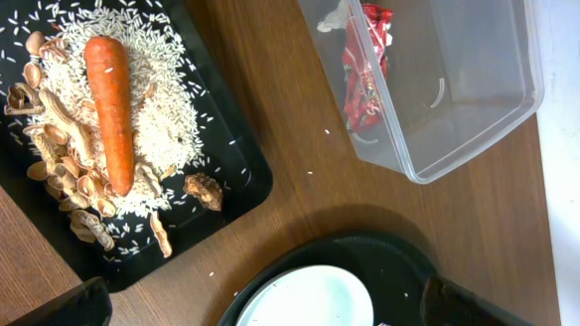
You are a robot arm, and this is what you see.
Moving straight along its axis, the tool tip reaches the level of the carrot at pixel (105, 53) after 196 mm.
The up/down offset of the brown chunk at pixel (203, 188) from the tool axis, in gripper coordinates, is 70 mm down.
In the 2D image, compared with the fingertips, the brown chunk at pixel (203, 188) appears higher.
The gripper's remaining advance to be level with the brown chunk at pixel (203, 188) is 201 mm.
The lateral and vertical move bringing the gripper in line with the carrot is 127 mm left and 51 mm up.
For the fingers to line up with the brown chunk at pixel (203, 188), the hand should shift 62 mm left.
